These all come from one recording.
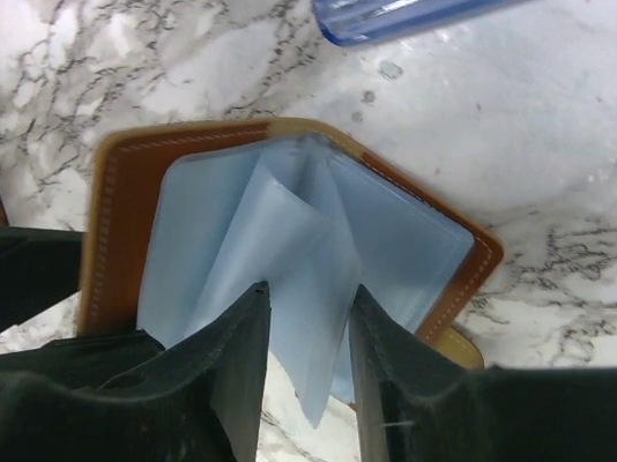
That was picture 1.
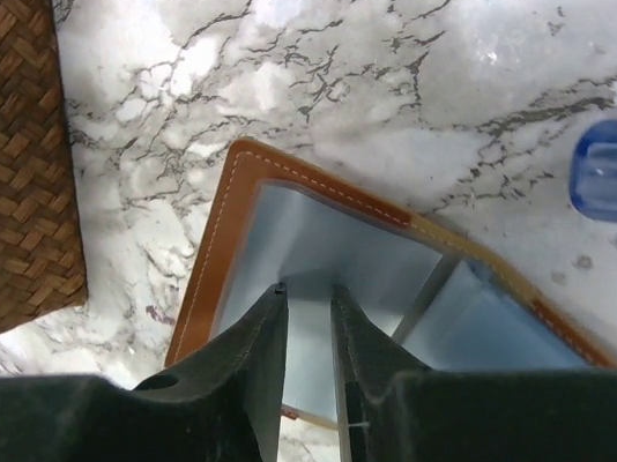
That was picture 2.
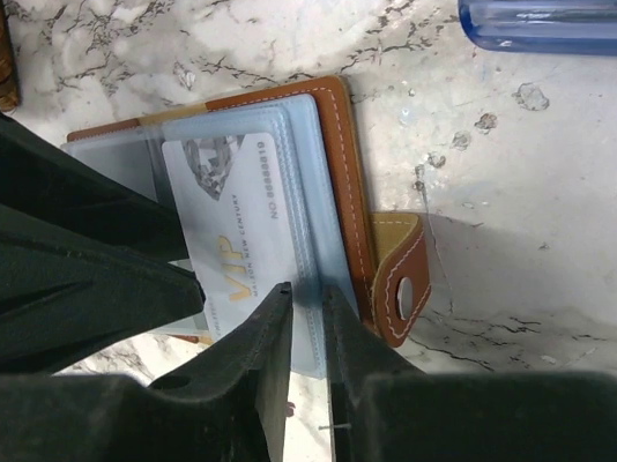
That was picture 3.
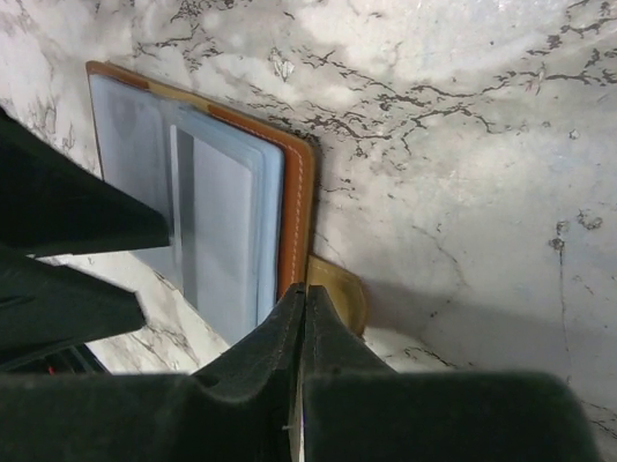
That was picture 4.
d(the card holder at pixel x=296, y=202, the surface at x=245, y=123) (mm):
35
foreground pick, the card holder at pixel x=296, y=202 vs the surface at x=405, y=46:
surface at x=405, y=46
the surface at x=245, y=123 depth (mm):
161
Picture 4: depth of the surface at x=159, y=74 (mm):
202
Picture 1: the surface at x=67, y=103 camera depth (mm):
228
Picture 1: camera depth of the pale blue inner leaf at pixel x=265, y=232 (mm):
154
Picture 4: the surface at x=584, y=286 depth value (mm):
101
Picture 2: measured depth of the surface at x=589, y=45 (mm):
104
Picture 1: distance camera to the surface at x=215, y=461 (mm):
86
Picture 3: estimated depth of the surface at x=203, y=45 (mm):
159
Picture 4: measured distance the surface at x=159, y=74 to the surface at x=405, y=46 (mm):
127
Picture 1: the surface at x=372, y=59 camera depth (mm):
147
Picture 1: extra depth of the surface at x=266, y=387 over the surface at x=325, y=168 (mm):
66
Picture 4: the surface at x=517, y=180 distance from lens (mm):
105
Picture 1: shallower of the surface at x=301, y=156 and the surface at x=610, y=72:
surface at x=610, y=72
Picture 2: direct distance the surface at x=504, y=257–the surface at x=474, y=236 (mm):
11
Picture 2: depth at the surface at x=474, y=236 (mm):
134
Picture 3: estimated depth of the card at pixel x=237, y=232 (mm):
160
